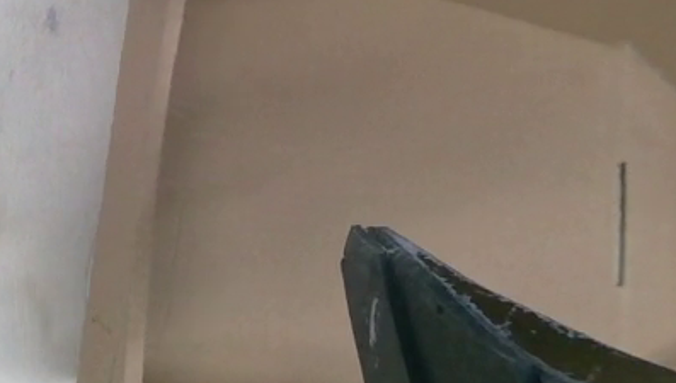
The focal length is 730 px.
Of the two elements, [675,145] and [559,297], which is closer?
[559,297]

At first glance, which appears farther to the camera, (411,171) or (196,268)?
(411,171)

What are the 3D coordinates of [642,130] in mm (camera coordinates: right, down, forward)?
(149, -32, 397)

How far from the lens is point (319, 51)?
0.303 meters

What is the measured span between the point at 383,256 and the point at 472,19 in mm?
232

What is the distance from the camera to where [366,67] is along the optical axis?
31.5 cm

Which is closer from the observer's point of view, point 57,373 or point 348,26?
point 57,373

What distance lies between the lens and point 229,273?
0.283 meters

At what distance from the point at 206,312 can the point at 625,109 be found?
238 mm

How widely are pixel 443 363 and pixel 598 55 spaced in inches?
12.19

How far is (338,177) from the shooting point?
0.308 metres

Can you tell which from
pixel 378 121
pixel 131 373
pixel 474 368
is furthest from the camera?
pixel 378 121

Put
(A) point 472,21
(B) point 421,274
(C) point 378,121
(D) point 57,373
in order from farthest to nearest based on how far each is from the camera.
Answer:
(A) point 472,21 > (C) point 378,121 > (D) point 57,373 > (B) point 421,274

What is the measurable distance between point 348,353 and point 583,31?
0.191 metres

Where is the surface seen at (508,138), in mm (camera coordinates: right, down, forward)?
(76, -25, 354)

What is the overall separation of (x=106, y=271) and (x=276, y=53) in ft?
0.391

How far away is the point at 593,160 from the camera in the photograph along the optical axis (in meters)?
0.380

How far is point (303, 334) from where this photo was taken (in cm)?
29.9

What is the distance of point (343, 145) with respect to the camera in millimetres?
309

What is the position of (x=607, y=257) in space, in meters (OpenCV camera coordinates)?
(0.125, 0.030, 0.384)

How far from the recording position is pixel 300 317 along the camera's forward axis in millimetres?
299

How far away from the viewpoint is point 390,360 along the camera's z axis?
13.3 cm

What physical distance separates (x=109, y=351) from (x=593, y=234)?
254 mm
